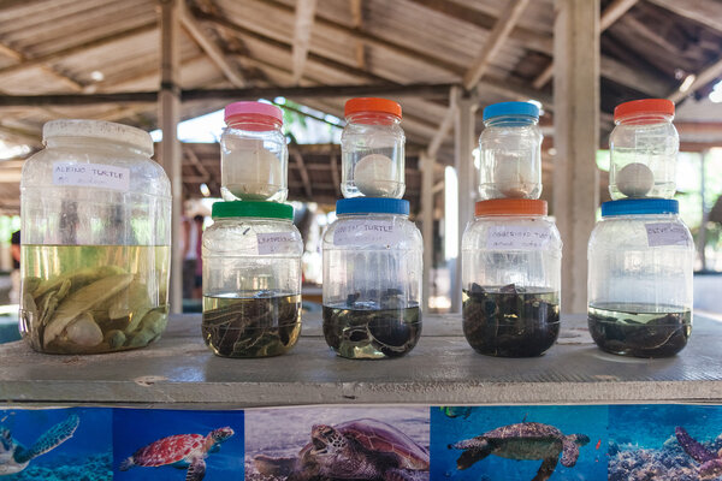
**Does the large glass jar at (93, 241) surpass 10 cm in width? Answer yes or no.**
yes

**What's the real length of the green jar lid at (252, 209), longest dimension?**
9 cm

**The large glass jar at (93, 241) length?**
26 cm

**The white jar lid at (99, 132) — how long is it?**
12 cm

